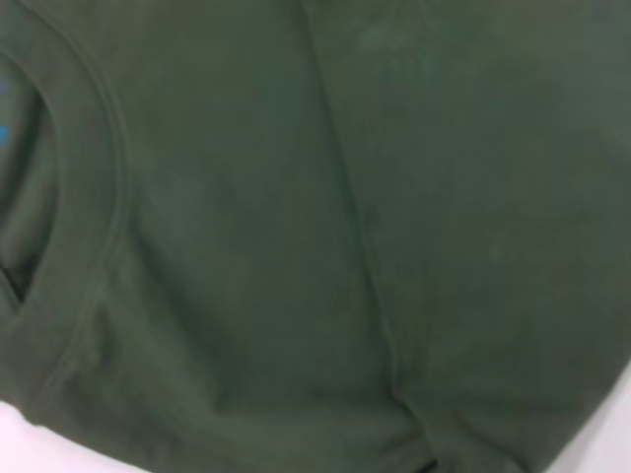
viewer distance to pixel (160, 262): 218mm
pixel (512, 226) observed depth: 215mm
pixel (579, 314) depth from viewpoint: 211mm
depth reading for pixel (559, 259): 213mm
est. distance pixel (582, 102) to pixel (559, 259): 58mm
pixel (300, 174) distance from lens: 221mm
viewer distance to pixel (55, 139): 227mm
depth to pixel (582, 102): 219mm
